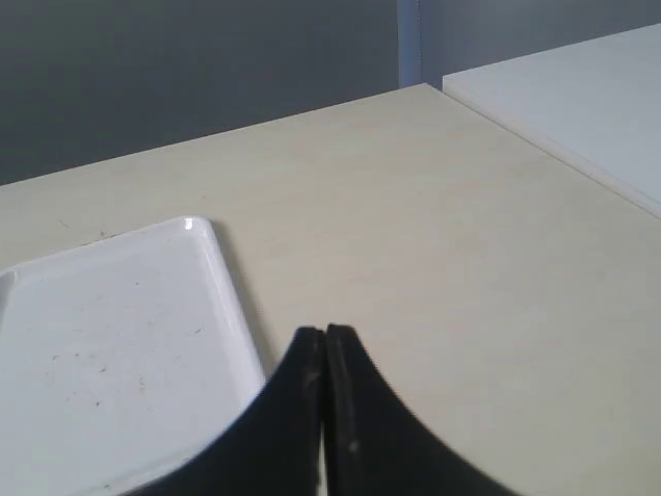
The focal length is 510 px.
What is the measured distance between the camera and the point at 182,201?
535 mm

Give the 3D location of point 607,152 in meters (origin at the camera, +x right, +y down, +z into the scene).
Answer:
(0.269, -0.093, 0.500)

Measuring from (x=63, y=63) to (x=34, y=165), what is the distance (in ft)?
0.572

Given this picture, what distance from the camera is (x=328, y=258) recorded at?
0.429 meters

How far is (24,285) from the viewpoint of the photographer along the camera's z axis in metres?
0.449

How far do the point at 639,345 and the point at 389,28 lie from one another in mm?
751

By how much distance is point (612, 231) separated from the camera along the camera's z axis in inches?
16.19

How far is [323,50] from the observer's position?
0.891 metres

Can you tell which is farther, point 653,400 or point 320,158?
point 320,158

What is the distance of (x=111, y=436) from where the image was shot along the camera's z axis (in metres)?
0.315

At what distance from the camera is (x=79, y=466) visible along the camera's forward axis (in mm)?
302

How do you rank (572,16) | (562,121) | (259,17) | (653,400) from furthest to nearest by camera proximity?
(572,16) > (259,17) > (562,121) > (653,400)

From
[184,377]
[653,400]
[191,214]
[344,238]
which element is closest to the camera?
[653,400]

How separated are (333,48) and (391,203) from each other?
0.518 meters

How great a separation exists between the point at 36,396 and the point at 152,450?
0.102 metres

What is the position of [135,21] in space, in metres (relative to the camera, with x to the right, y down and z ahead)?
(-0.293, -0.341, 0.763)

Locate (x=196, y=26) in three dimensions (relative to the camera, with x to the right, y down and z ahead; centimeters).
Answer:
(-21.0, -34.8, 79.6)

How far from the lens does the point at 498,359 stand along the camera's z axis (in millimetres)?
328

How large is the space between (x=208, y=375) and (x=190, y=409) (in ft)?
0.081

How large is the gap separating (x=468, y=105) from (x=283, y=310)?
0.414 meters

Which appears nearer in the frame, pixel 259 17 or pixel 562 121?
pixel 562 121

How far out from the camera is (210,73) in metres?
0.840

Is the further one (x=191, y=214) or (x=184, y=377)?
(x=191, y=214)
